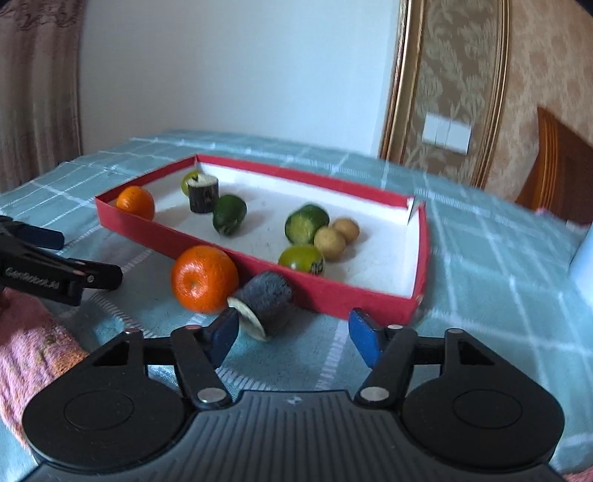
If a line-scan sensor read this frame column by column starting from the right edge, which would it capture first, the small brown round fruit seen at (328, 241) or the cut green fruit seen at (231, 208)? the small brown round fruit
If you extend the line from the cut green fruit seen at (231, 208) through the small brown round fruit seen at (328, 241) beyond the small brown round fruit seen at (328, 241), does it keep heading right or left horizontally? right
